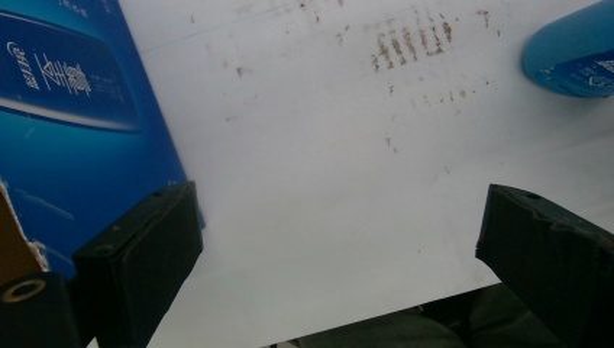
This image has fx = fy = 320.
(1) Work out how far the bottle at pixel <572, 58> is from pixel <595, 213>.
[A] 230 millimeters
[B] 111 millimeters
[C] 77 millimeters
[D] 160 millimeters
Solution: [D] 160 millimeters
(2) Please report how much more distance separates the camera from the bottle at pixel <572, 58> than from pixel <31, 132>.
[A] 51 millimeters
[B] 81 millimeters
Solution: [B] 81 millimeters
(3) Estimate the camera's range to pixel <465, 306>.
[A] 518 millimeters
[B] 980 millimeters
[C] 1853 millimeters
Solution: [A] 518 millimeters
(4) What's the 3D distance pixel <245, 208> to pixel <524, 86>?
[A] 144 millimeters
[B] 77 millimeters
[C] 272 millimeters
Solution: [C] 272 millimeters
